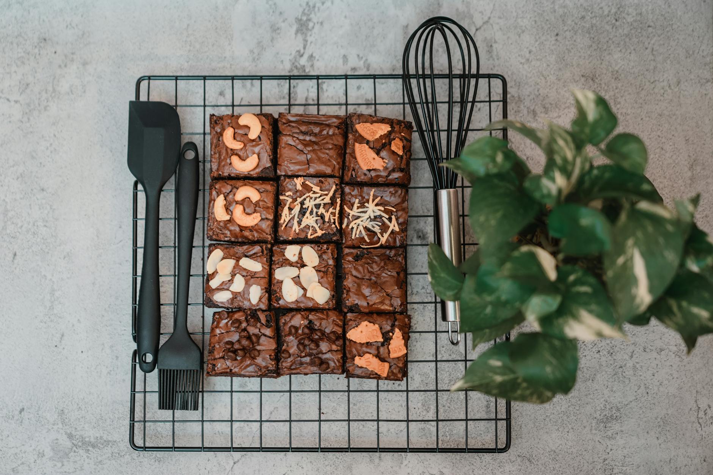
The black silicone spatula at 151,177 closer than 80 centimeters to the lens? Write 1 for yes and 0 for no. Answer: 1
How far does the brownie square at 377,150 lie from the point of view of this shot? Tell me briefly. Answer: Roughly 46.8 centimeters.
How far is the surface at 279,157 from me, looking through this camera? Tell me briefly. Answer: Close to 47.6 centimeters.
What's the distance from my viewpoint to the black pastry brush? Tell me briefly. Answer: That's 48.2 centimeters.
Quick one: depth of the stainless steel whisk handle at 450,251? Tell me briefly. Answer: It's about 44.9 centimeters away.
